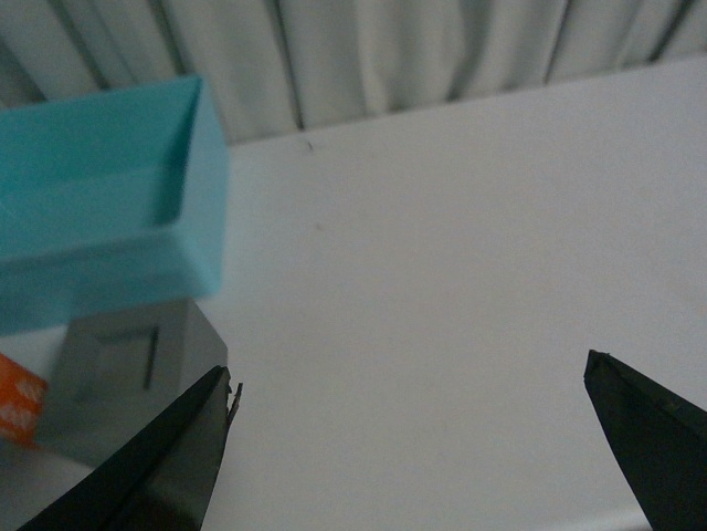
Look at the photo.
Prompt: What's the camera depth reading for the point at x=221, y=201? Report lengths in millimetres. No need to be exact.
Response: 475 mm

Prompt: Report the depth value at the point at x=438, y=456. Report lengths in millimetres. No need to be exact.
Response: 311 mm

Prompt: Work out how far the point at x=217, y=170 is from the camera's viewpoint. Report lengths in millimetres. No need to be exact.
Response: 477 mm

Prompt: how far away is the point at x=444, y=342 from the camera in this shot
Report lengths in millimetres. No need to be exact.
Response: 368 mm

Prompt: What's the z-distance of the point at x=449, y=466 from the camera? Report lengths in millimetres. No need to be exact.
Response: 306 mm

Prompt: Compute the depth of the point at x=542, y=349 in camera coordinates. Report lengths in millimetres. No need to be exact.
Response: 355 mm

Prompt: how far away is the point at x=609, y=159 from the camera in this shot
Report lengths in millimetres. No need to be exact.
Response: 484 mm

